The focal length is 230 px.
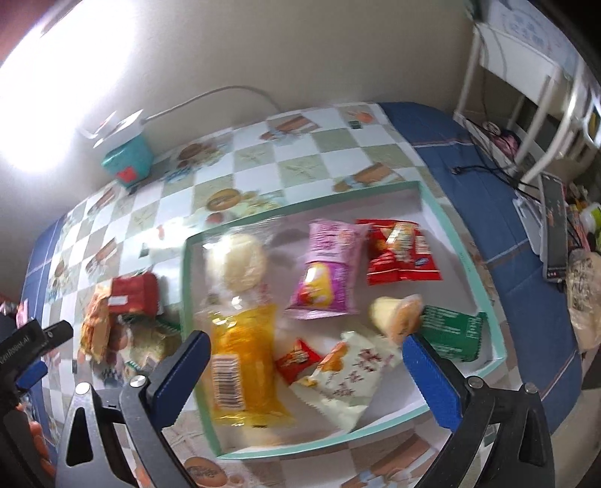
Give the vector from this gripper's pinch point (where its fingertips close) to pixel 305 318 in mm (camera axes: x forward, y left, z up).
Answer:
(70, 1, -11)

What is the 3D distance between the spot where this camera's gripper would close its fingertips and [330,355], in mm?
68

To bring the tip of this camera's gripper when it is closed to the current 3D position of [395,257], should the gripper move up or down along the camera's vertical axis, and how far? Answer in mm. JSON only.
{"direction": "up", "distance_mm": 43}

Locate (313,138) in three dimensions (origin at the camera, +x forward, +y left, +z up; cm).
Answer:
(33.7, -1.4, 20.6)

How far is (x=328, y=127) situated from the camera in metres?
0.347

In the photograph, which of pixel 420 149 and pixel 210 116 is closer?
pixel 420 149

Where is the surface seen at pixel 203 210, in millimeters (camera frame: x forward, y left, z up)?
(289, 139, 74)

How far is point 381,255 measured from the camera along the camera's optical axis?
0.204m

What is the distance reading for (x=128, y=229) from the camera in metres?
0.295

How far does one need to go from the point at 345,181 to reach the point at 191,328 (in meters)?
0.254

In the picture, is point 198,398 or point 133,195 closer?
point 198,398

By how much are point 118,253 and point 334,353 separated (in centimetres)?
34.1

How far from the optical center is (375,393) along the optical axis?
0.181 metres

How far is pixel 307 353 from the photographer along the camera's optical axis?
18.7 cm

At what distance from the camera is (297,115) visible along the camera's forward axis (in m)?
0.362

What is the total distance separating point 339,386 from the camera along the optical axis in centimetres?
16.9

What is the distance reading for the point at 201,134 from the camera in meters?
0.374

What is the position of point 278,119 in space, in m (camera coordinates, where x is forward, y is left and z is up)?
(0.361, 0.047, 0.265)

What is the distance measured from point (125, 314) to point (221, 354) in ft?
0.416

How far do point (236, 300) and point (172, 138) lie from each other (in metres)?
0.388

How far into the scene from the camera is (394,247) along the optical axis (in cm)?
19.5

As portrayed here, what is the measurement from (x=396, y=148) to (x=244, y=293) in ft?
1.025

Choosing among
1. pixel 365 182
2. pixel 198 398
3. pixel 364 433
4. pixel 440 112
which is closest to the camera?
pixel 364 433

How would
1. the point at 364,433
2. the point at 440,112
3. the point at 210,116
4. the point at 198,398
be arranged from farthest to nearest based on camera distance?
the point at 440,112
the point at 210,116
the point at 198,398
the point at 364,433

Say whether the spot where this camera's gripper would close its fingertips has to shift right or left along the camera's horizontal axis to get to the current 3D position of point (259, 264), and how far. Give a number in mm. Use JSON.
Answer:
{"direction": "left", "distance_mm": 41}

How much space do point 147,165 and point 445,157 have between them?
54.4cm

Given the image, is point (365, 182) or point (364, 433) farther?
point (365, 182)
